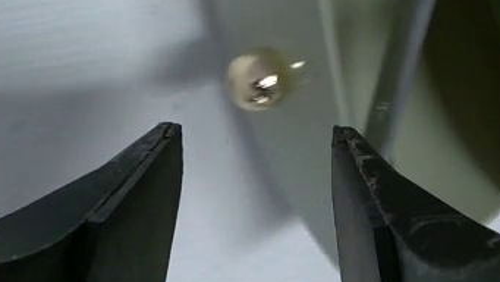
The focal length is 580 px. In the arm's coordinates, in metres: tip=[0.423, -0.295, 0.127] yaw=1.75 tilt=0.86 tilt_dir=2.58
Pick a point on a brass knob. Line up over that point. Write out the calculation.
Brass knob: pixel (258, 77)
Where the gripper would land: (101, 52)
Gap right in the picture ≈ 0.032 m
Gap up in the picture ≈ -0.001 m
Picture right, in the arm's axes = (cos(yaw), sin(yaw)) = (cos(1.75), sin(1.75)) = (-0.178, 0.984)
Picture up, in the arm's axes = (-sin(yaw), cos(yaw)) = (-0.984, -0.178)
Move = gap right · picture right + gap up · picture up = 0.032 · (-0.178, 0.984) + (-0.001) · (-0.984, -0.178) = (-0.005, 0.032) m
Target = tip + move = (0.423, -0.295) + (-0.005, 0.032) = (0.418, -0.263) m
Length of the move = √((-0.005)² + 0.032²) = 0.032 m
Lined up to begin with (within 0.02 m)? 0.032 ≥ 0.02, so no
